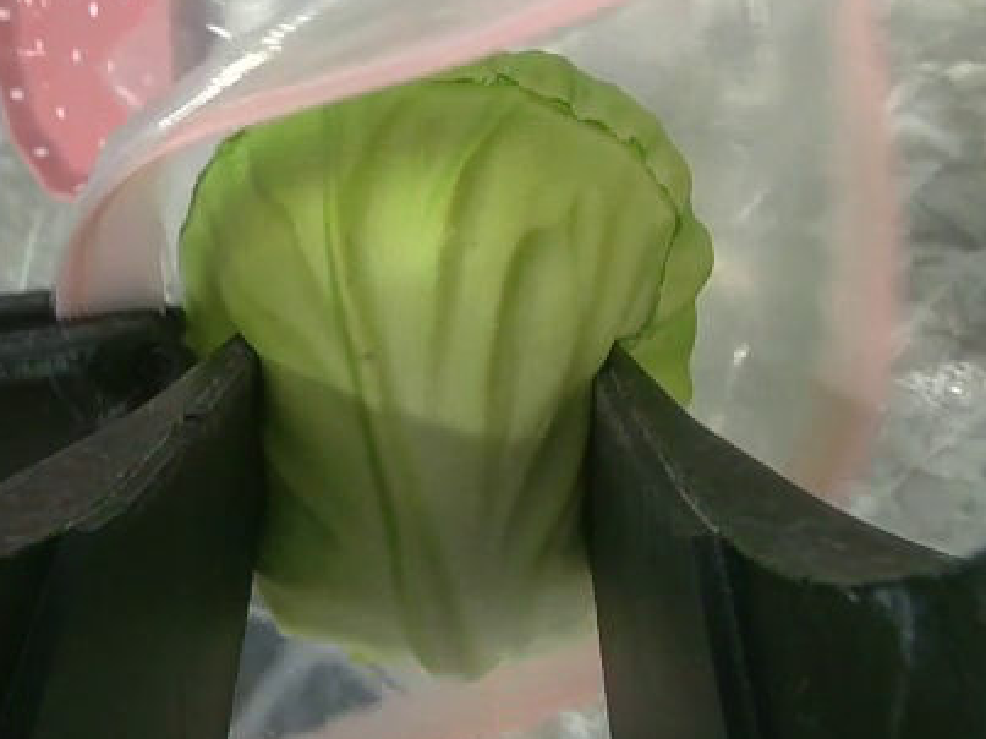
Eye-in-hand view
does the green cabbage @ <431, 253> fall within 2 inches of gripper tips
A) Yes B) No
A) Yes
